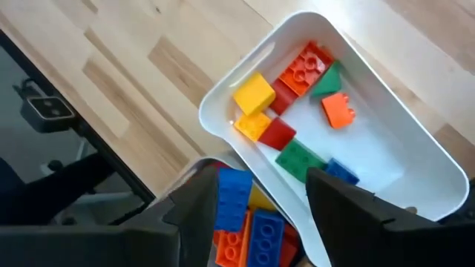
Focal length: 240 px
How far should the hand move laterally to line up with the orange block at column 340, row 114 (centimetres)? Use a full sentence. Answer: To be in line with the orange block at column 340, row 114, the fingertips should slide 8.5cm to the right.
my fingertips and the green block at column 295, row 159: how far apart (centimetres)? Use a full sentence. Answer: The gap from the gripper tips to the green block at column 295, row 159 is around 16.6cm.
Give me the side offset to the blue block at column 268, row 221, measured from the fingertips. (Unit: centimetres) Use a full sentence. Answer: The side offset from the fingertips to the blue block at column 268, row 221 works out to 1.6cm to the right.
Along the viewing direction, how far away is the blue block at column 268, row 221 (centimetres)? Use a full sentence. Answer: The distance between the lens and the blue block at column 268, row 221 is 25.4cm.
